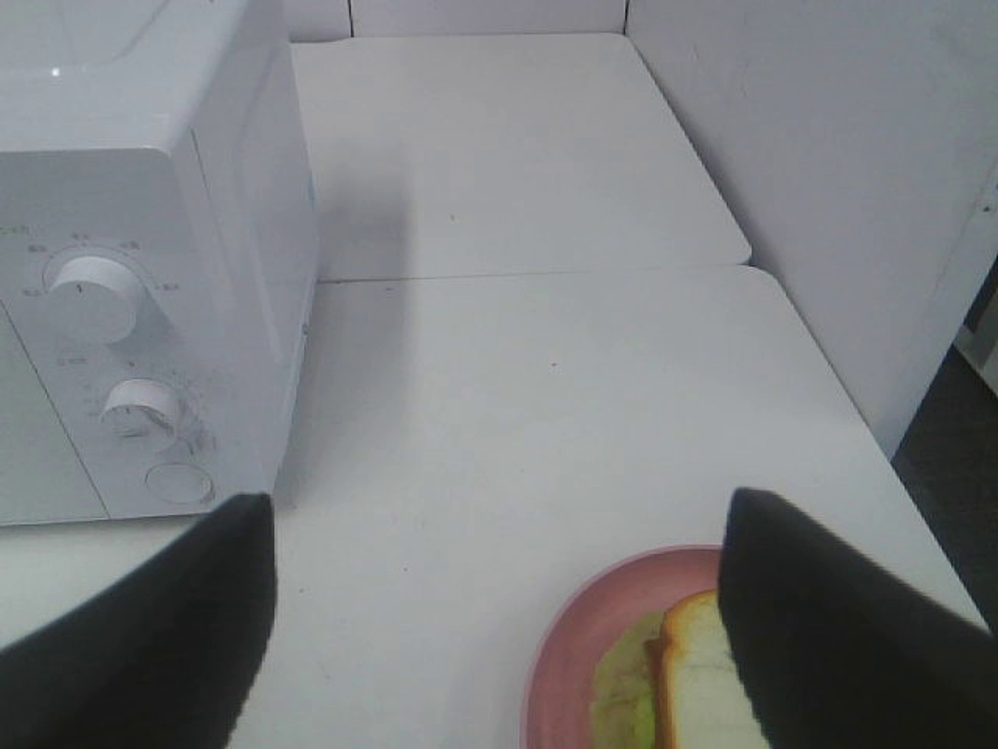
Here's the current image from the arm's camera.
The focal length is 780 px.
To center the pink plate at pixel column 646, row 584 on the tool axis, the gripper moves 0.085 metres to the right and 0.200 metres down.
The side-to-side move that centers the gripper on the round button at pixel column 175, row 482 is 0.177 metres to the left.
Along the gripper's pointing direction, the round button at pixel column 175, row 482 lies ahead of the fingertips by 0.289 metres.
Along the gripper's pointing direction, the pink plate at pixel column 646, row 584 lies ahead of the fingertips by 0.246 metres.
